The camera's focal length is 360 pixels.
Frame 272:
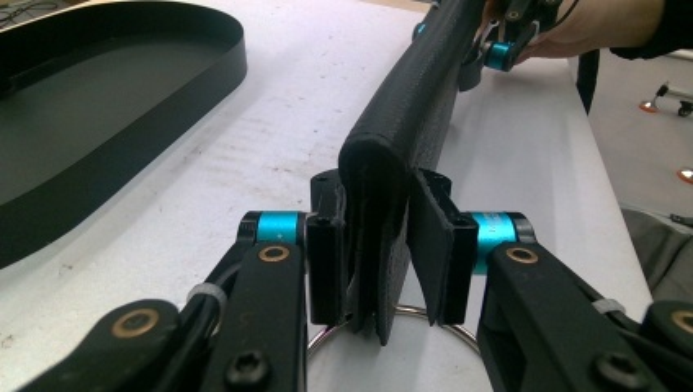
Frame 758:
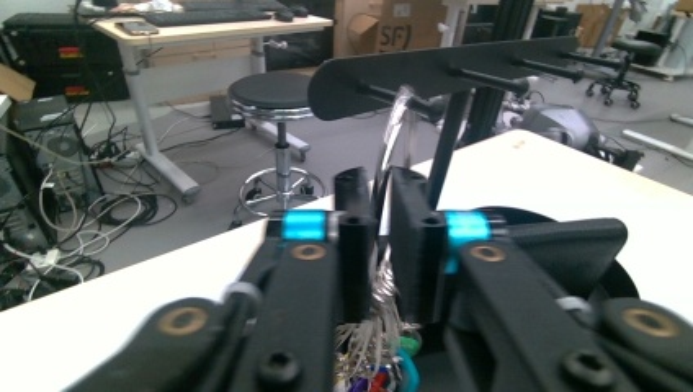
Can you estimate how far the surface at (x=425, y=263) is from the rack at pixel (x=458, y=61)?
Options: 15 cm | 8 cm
15 cm
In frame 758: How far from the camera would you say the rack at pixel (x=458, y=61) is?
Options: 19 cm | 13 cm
19 cm
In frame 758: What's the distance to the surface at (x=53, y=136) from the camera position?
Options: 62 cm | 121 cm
121 cm
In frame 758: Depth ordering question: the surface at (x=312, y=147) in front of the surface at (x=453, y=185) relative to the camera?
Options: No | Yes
No
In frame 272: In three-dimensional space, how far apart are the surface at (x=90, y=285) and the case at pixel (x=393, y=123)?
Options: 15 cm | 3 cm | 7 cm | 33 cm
15 cm
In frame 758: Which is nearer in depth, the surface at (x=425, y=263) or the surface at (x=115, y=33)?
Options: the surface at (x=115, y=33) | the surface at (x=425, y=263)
the surface at (x=425, y=263)
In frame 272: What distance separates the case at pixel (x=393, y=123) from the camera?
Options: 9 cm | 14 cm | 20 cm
9 cm
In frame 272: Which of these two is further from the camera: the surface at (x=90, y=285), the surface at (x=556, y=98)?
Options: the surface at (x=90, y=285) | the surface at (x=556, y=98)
the surface at (x=556, y=98)
